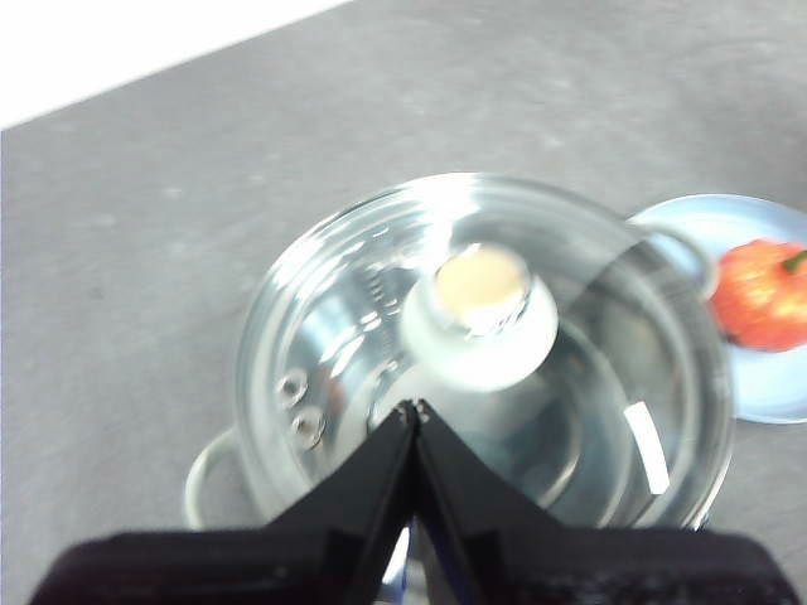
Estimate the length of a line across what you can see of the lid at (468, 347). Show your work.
Real size ≈ 24.0 cm
Edges: (242, 340), (721, 355)
Size in the image = √((721 - 242)² + (355 - 340)²) = 479 px
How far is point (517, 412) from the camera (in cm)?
37.1
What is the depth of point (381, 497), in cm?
8.7
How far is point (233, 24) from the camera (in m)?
0.666
